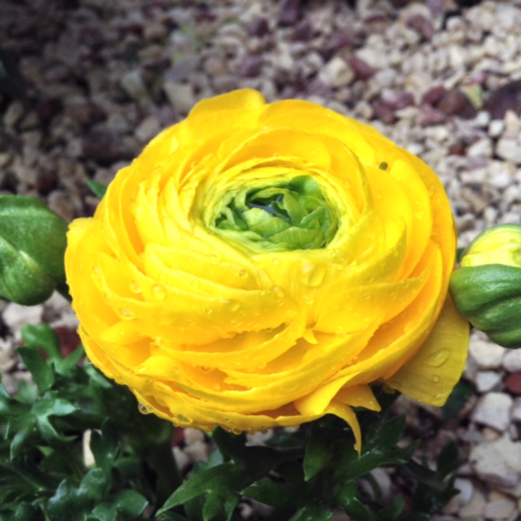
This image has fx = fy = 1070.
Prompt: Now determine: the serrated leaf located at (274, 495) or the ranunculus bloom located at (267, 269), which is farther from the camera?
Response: the serrated leaf

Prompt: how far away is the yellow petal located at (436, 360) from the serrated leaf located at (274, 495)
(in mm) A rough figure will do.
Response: 49 millimetres

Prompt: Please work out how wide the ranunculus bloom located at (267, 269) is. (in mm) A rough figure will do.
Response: 77 millimetres

